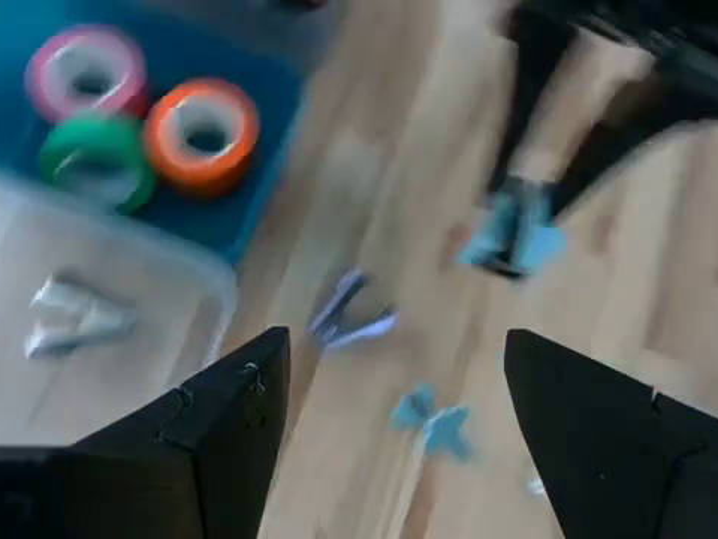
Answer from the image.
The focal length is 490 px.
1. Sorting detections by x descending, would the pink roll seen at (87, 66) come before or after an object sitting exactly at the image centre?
after
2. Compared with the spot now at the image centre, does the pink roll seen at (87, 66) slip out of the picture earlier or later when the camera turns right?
earlier
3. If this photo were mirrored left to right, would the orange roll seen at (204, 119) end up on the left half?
no
